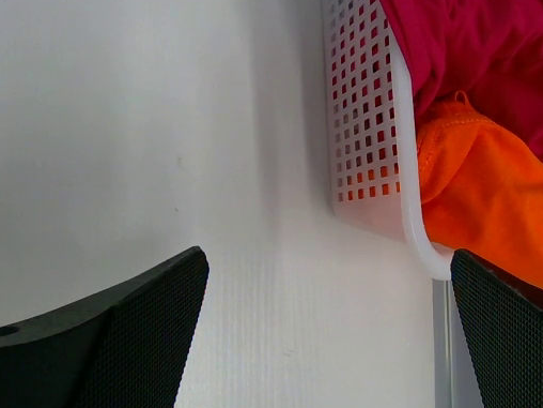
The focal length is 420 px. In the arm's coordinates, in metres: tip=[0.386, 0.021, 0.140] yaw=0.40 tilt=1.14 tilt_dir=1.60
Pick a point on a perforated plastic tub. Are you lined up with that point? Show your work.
Perforated plastic tub: pixel (371, 127)
Going straight down, the gripper lands at: (195, 259)
Error right in the image ≈ 0.077 m
Error up in the image ≈ 0.079 m
Image right, in the arm's axes = (cos(yaw), sin(yaw)) = (cos(0.40), sin(0.40)) = (0.921, 0.389)
Image up, in the arm's axes = (-sin(yaw), cos(yaw)) = (-0.389, 0.921)
Move = error right × image right + error up × image up = 0.077 × (0.921, 0.389) + 0.079 × (-0.389, 0.921) = (0.040, 0.103) m
Goal = tip + move = (0.386, 0.021) + (0.040, 0.103) = (0.426, 0.124) m
Distance to move = √(0.040² + 0.103²) = 0.110 m
Lined up (within 0.02 m)? 0.110 ≥ 0.02, so no
